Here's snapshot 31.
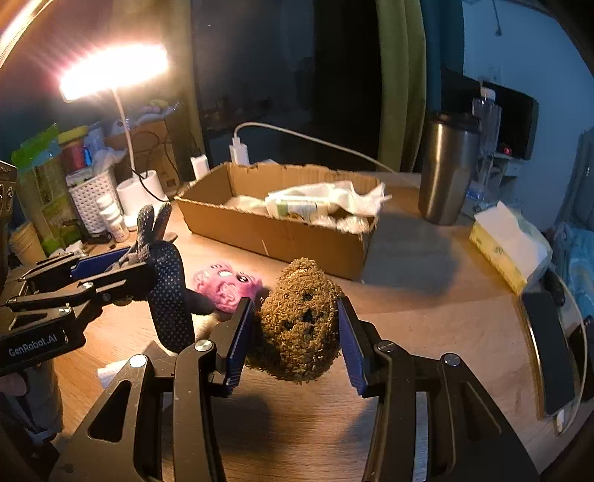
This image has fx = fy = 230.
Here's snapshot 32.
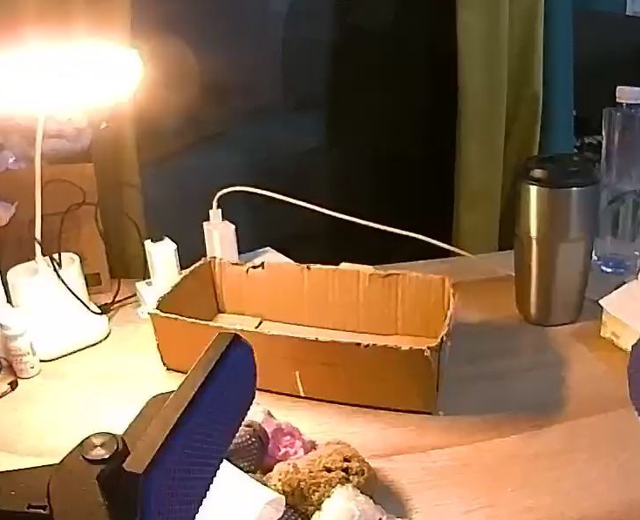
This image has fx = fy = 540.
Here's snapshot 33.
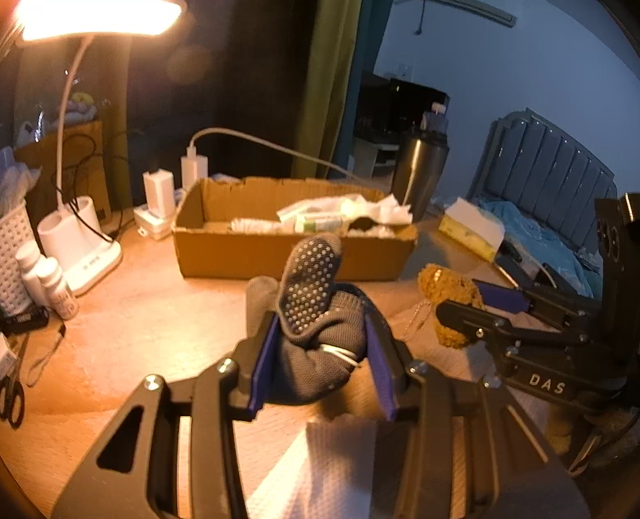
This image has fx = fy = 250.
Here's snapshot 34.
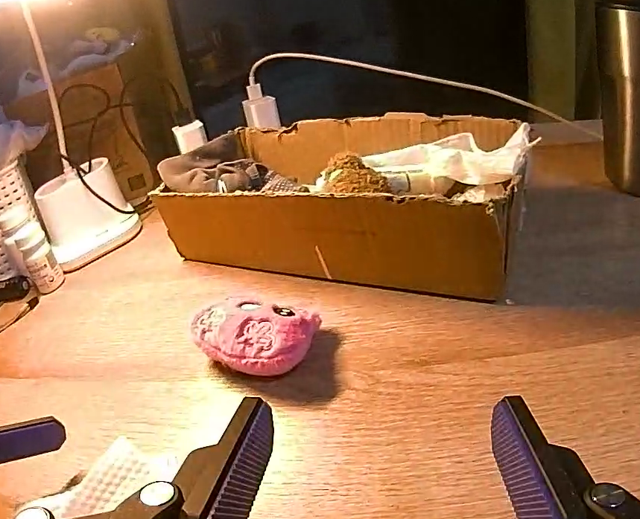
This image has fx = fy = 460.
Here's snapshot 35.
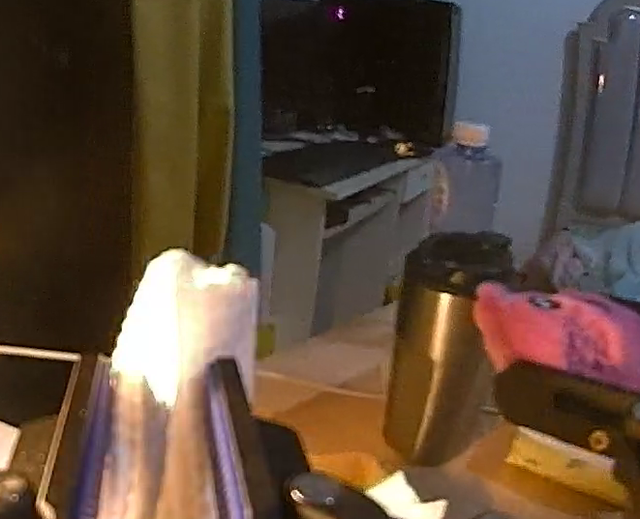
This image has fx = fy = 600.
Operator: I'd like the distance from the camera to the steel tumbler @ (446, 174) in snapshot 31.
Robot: 25.2 centimetres
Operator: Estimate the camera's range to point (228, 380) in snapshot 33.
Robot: 7.2 centimetres
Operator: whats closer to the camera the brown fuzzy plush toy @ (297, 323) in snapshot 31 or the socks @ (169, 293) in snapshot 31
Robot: the brown fuzzy plush toy
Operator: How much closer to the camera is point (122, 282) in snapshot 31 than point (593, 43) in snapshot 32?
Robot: 123.3 centimetres
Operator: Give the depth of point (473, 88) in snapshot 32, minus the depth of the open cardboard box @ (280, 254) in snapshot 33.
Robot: 75.3 centimetres
